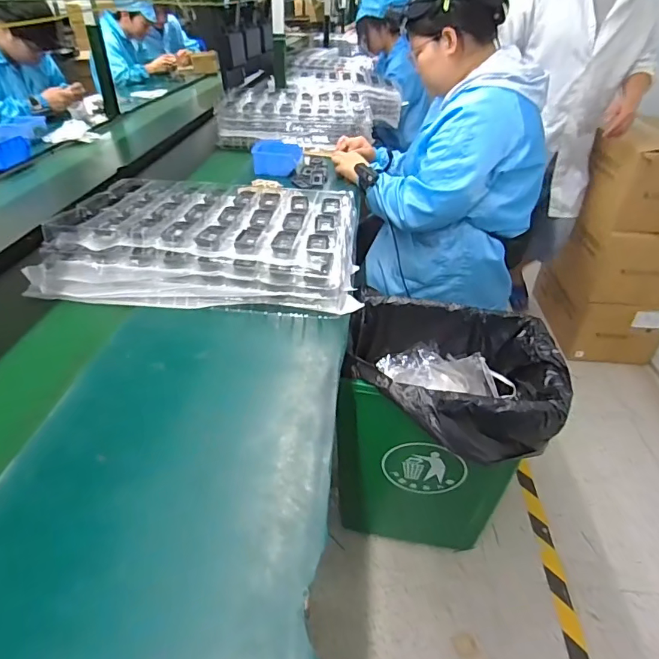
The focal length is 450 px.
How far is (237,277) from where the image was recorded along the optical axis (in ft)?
2.384

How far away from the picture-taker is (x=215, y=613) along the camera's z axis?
0.384 metres

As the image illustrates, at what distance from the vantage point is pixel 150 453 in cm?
50.6

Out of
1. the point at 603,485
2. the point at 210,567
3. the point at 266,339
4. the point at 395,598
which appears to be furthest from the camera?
the point at 603,485

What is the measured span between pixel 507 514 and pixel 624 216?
1.054 m

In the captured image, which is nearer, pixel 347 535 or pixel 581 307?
pixel 347 535

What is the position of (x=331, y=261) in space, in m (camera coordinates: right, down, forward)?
(0.003, -0.111, 0.733)

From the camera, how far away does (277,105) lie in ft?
4.645

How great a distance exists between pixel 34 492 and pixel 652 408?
70.51 inches

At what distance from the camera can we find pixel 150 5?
7.088ft

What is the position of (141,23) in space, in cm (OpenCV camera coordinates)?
(-92.2, -149.9, 219.8)

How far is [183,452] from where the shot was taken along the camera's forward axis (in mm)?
512

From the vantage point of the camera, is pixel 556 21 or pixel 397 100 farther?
pixel 397 100

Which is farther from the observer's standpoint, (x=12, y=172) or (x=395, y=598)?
(x=12, y=172)

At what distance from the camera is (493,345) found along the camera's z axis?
104.1 centimetres

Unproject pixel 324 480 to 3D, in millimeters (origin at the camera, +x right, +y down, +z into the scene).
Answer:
(-6, 163, 485)

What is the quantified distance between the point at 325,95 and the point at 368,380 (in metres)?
1.176

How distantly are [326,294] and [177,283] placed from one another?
243mm

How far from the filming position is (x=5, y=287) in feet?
2.697

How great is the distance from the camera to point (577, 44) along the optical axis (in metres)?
1.331

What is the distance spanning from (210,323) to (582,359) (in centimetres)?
157.9

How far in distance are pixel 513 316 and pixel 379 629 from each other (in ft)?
2.429

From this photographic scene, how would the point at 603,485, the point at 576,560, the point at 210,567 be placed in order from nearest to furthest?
the point at 210,567 < the point at 576,560 < the point at 603,485
